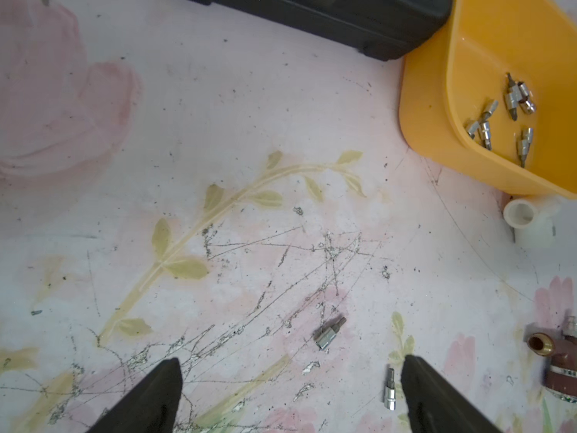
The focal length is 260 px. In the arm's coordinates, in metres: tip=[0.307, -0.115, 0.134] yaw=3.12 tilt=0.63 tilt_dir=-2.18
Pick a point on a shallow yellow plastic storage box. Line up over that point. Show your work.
Shallow yellow plastic storage box: at (498, 37)
Where the gripper would land: (235, 302)
Error right in the picture: about 0.278 m
Error up in the picture: about 0.252 m
Picture right, in the arm's axes = (cos(yaw), sin(yaw)) = (cos(3.12), sin(3.12)) = (-1.000, 0.022)
Picture up, in the arm's axes = (-sin(yaw), cos(yaw)) = (-0.022, -1.000)
Move = error right * picture right + error up * picture up = 0.278 * (-1.000, 0.022) + 0.252 * (-0.022, -1.000) = (-0.284, -0.246) m
Target = tip + move = (0.307, -0.115) + (-0.284, -0.246) = (0.023, -0.361) m
Length of the move = sqrt((-0.284)^2 + (-0.246)^2) = 0.376 m
Already lined up (within 0.02 m)? 0.376 >= 0.02, so no
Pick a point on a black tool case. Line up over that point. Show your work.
Black tool case: at (385, 28)
Where the gripper would land: (235, 302)
Error right in the picture: about 0.107 m
Error up in the picture: about 0.202 m
Picture right, in the arm's axes = (cos(yaw), sin(yaw)) = (cos(3.12), sin(3.12)) = (-1.000, 0.022)
Picture up, in the arm's axes = (-sin(yaw), cos(yaw)) = (-0.022, -1.000)
Move = error right * picture right + error up * picture up = 0.107 * (-1.000, 0.022) + 0.202 * (-0.022, -1.000) = (-0.111, -0.200) m
Target = tip + move = (0.307, -0.115) + (-0.111, -0.200) = (0.196, -0.315) m
Length of the move = sqrt((-0.111)^2 + (-0.200)^2) = 0.229 m
Already lined up (within 0.02 m)? 0.229 >= 0.02, so no
